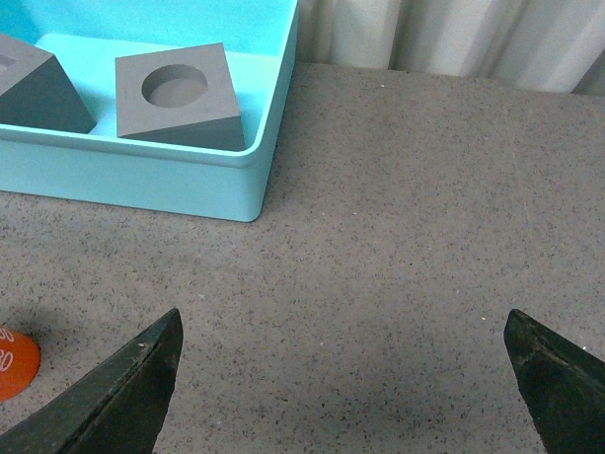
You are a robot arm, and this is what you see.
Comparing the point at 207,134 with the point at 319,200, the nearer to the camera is the point at 207,134.
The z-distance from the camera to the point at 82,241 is 12.9 inches.
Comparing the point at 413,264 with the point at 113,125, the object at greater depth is the point at 113,125.
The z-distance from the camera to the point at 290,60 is 14.7 inches.
